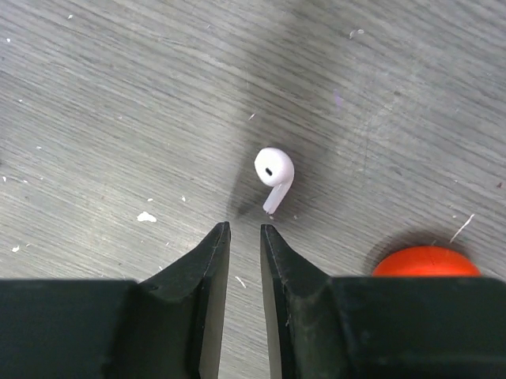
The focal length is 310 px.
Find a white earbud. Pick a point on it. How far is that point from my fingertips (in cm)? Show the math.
Where the fingertips would meet: at (244, 230), depth: about 14.9 cm
White earbud: at (274, 167), depth: about 12.9 cm
Forward = object depth - fingertip depth = 12.9 - 14.9 = -2.0 cm
Right of the fingertips: about 1.3 cm
Down from the fingertips: about -2.8 cm
Total distance = sqrt(forward^2 + right^2 + down^2) = sqrt((-2.0)^2 + 1.3^2 + (-2.8)^2) = 3.7 cm
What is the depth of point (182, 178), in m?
0.150
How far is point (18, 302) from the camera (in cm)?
3.2
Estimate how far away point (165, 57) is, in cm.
12.1
